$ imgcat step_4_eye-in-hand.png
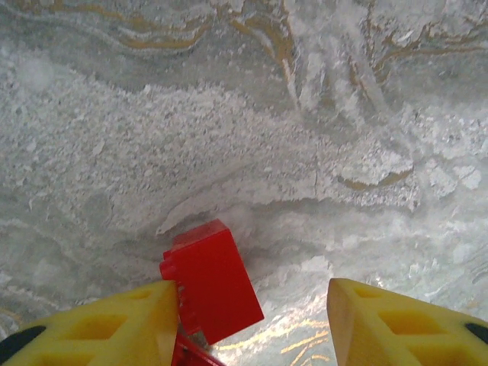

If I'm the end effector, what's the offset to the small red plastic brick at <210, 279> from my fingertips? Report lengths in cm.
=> left: 1.3; up: 0.5; forward: 0.2
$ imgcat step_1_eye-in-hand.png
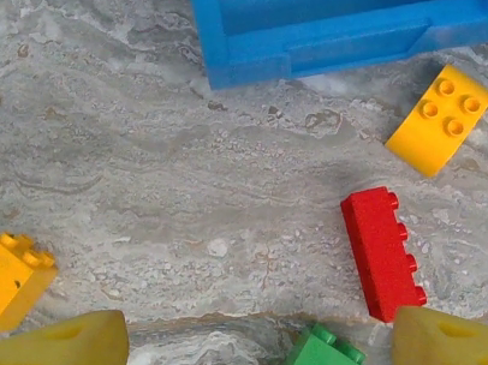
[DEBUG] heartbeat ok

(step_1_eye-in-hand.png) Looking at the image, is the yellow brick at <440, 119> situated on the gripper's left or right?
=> right
